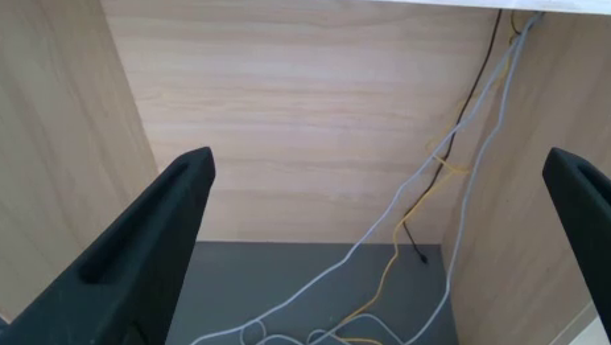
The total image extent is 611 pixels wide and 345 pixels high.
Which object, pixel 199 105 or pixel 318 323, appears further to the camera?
pixel 318 323

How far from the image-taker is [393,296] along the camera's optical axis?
3.770ft

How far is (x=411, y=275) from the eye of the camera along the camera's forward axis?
118.5cm

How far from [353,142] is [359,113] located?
8.1 cm

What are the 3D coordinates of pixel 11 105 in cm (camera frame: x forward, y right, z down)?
(59.6, -35.8, -8.2)

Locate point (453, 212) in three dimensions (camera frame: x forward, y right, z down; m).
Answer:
(1.140, 0.389, 0.107)

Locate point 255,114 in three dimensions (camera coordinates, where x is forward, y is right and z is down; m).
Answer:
(0.964, -0.102, -0.119)

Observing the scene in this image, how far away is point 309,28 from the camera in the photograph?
0.819 metres

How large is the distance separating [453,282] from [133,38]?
0.913 meters

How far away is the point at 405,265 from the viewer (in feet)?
3.955

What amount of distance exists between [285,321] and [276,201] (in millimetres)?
298

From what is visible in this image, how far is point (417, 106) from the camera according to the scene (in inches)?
36.33

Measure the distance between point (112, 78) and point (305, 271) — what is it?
2.156 feet

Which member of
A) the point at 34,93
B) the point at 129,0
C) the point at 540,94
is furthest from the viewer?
the point at 129,0

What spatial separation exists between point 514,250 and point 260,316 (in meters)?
0.633

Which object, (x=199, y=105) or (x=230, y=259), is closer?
(x=199, y=105)

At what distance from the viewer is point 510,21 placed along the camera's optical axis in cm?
76.1

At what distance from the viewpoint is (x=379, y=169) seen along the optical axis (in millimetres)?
1058

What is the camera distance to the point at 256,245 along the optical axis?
126.5 cm

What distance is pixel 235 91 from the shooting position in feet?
3.033

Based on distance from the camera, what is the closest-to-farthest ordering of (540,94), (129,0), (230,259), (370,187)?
(540,94)
(129,0)
(370,187)
(230,259)

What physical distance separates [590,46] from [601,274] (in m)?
0.617

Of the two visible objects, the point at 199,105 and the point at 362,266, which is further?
the point at 362,266
